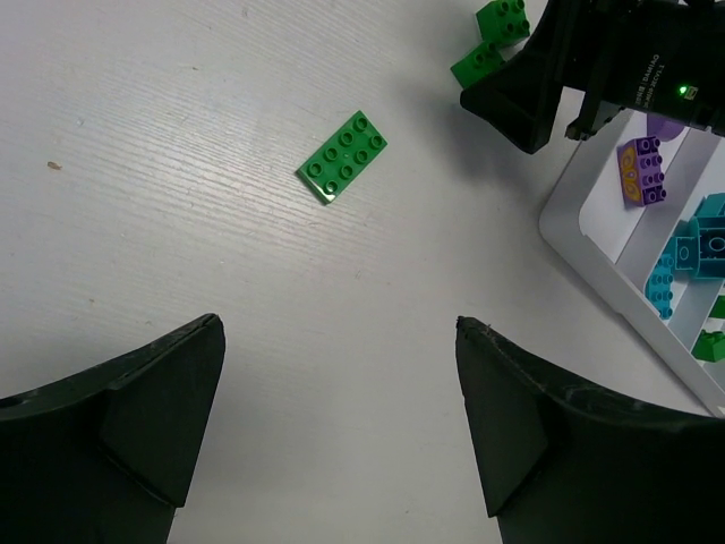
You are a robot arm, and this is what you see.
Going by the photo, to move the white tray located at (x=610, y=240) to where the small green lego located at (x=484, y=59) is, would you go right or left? left
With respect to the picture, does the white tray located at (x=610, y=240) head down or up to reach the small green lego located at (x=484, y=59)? up
